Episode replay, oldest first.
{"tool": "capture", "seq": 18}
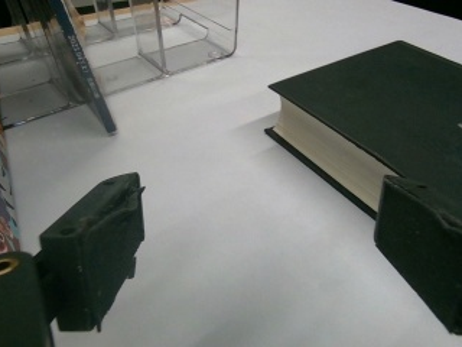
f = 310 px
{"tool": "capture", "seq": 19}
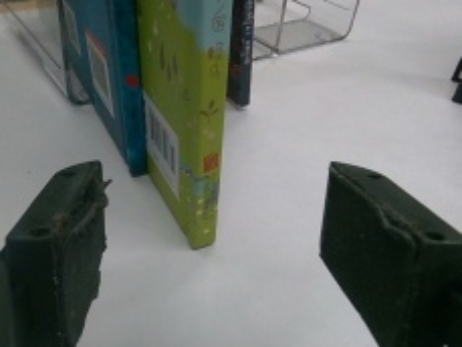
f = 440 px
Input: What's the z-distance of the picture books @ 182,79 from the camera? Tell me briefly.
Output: 14.7 centimeters, roughly.
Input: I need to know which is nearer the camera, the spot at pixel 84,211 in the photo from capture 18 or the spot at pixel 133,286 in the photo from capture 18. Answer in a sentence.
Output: That's the spot at pixel 84,211 in the photo from capture 18.
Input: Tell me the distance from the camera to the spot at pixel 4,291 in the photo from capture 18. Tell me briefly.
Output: 5.3 centimeters, roughly.
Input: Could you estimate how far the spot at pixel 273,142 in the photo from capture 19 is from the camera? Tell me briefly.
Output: Close to 26.1 centimeters.
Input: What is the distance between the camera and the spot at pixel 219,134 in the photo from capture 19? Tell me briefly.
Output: Looks like 15.3 centimeters.
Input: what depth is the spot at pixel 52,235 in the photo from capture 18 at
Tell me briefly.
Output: Approximately 6.2 centimeters.
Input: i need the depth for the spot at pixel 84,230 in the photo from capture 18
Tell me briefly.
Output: I'd say 6.3 centimeters.
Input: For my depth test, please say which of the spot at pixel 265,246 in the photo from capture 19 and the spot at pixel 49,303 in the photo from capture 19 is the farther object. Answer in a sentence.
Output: The farther one is the spot at pixel 265,246 in the photo from capture 19.
